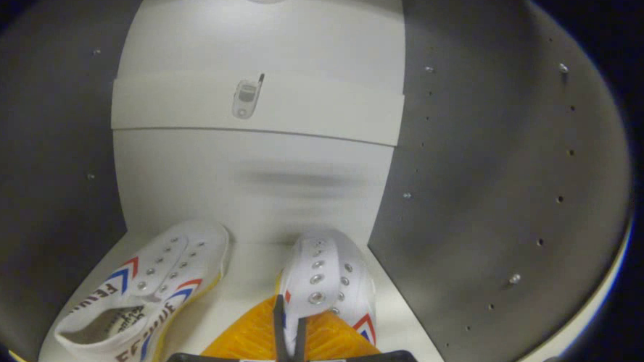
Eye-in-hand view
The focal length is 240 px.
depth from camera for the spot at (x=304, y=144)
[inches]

Somewhere near 10.2in.

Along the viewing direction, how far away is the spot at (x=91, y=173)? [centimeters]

Its depth is about 16.4cm.

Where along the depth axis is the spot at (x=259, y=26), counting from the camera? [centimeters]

Close to 20.6cm.

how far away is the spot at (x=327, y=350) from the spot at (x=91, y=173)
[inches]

Close to 11.0in.

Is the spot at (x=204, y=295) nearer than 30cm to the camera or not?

Yes

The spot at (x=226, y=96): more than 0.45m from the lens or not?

No

